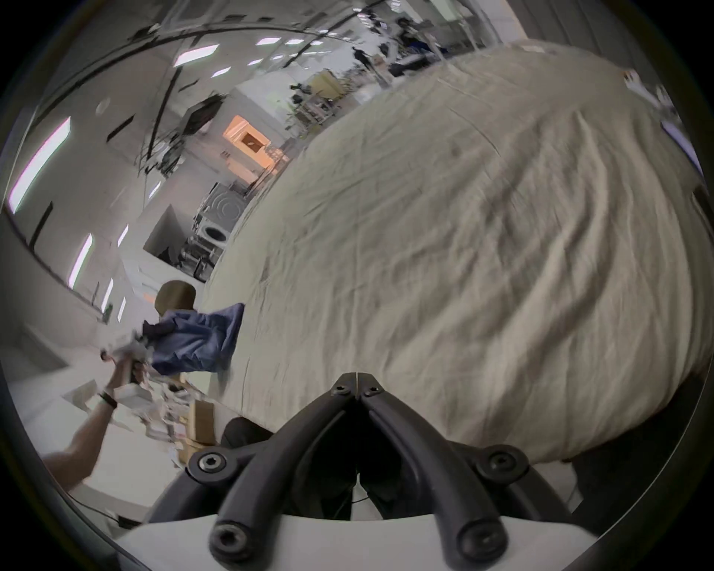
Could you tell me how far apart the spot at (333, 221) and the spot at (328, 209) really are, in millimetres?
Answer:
I get 45 mm.
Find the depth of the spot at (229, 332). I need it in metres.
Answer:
Roughly 0.393 m from the viewpoint.
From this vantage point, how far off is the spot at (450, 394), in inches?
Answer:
4.9 in.
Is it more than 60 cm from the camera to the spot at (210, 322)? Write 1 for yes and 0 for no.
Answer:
0
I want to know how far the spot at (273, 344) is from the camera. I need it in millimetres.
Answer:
The camera is 284 mm from the spot at (273, 344).
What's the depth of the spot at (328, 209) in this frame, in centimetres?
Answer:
That's 35.5 cm.
